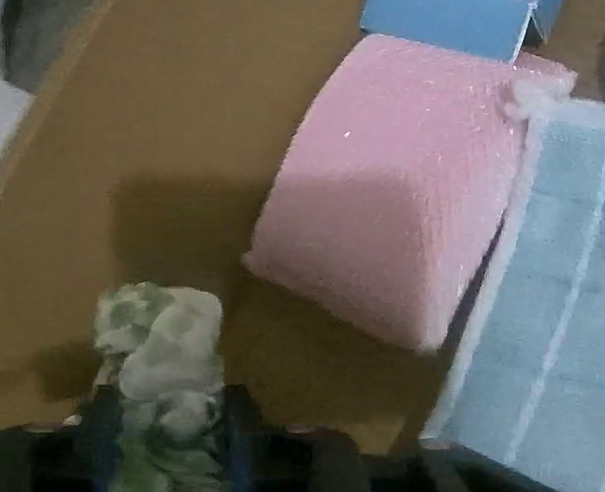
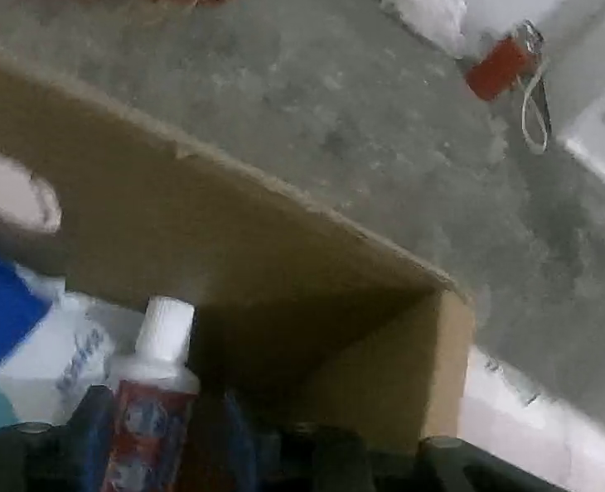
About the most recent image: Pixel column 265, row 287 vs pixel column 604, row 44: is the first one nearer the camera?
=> yes
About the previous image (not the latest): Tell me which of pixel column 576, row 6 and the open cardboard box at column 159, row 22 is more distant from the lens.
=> pixel column 576, row 6
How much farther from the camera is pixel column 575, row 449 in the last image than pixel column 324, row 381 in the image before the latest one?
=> 8.5 cm
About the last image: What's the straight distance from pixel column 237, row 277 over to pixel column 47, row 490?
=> approx. 9.5 cm
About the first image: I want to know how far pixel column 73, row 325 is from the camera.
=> approx. 18.2 cm
